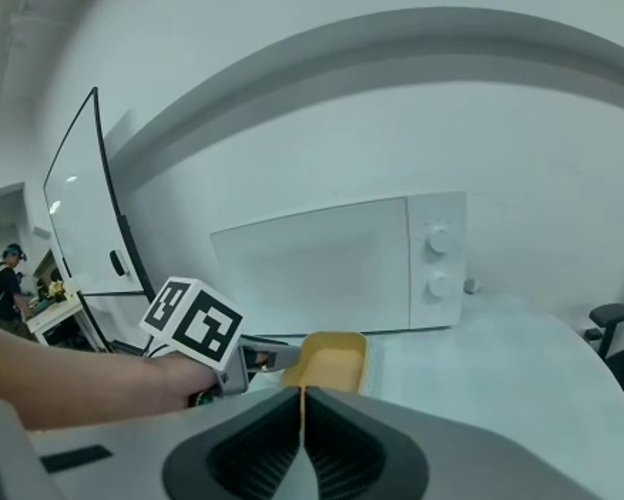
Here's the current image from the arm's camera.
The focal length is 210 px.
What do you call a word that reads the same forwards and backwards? It is called a palindrome.
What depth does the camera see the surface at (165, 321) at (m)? 0.156
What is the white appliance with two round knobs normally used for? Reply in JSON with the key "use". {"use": "heating food"}
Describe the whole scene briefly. A white microwave sits on a pale table against a white wall, with a yellow tray in front of it. An arm reaches in from the left beside a cube with black and white markers, and dark gripper jaws are at the bottom. A whiteboard stands on the left, with a person in the background beyond it.
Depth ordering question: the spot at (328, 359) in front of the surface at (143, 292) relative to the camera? yes
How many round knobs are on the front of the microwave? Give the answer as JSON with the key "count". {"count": 2}
